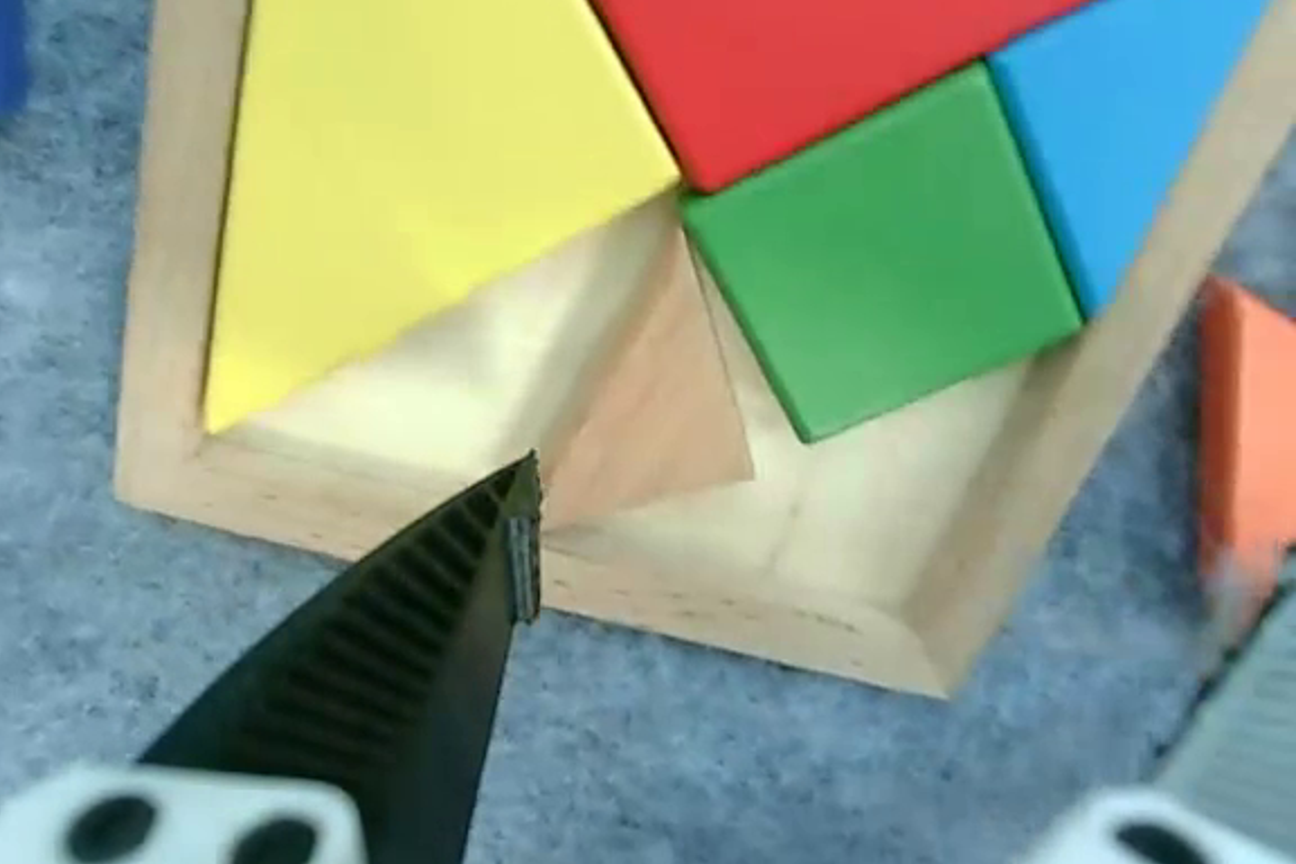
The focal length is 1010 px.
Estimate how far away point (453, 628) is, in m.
0.100
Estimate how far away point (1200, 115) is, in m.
0.110
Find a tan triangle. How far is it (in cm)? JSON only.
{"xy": [644, 412], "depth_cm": 12.9}
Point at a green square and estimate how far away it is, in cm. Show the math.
Pixel: (892, 253)
Edges: (743, 328), (1035, 194)
Span in the image = √((1035 − 743)² + (328 − 194)²) = 321 px
Real span ≈ 3.6 cm
Distance from the camera = focal length × real span ÷ span in the image = 1010 × 3.6 ÷ 321 = 11.3 cm
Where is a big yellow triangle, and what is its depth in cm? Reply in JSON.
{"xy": [417, 91], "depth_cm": 11.1}
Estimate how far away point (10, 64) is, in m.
0.115
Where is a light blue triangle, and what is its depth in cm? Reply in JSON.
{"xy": [1137, 73], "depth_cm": 10.9}
